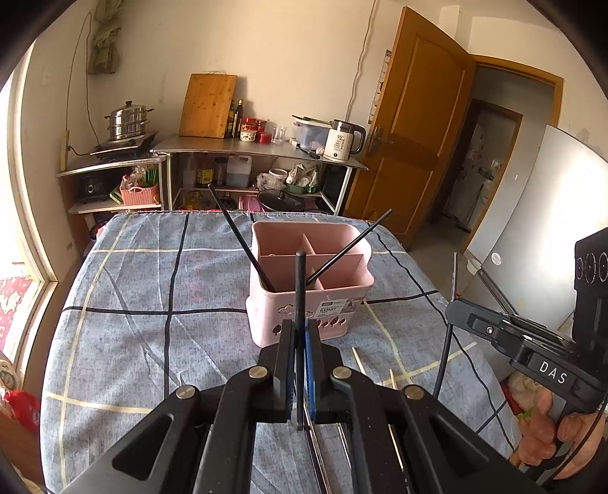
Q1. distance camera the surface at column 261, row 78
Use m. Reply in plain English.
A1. The distance between the lens and the surface at column 261, row 78 is 1.143 m.

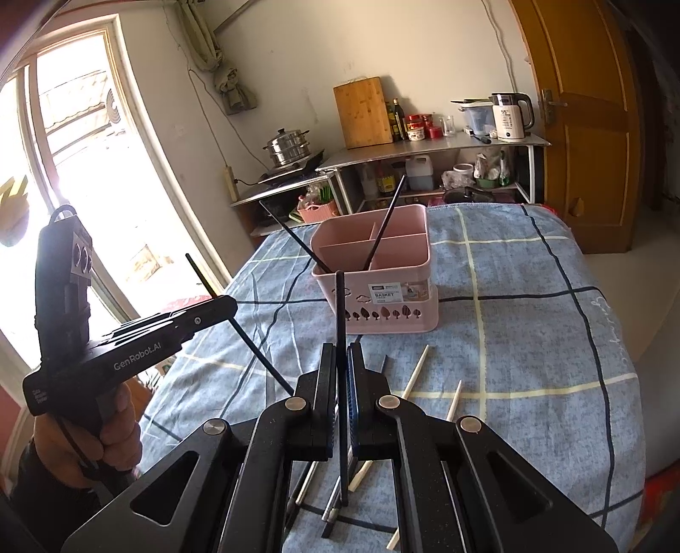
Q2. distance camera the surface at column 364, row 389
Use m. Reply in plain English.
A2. The distance between the lens and the surface at column 364, row 389 is 0.088 m.

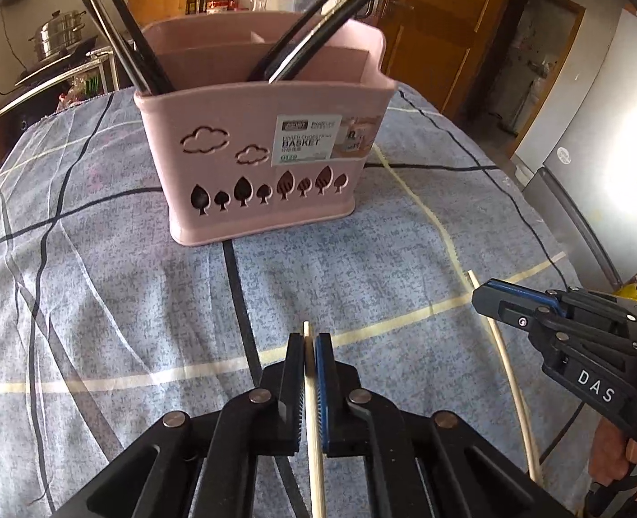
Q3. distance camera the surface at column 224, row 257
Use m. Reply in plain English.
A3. The distance between the lens and the surface at column 224, row 257 is 0.177 m.

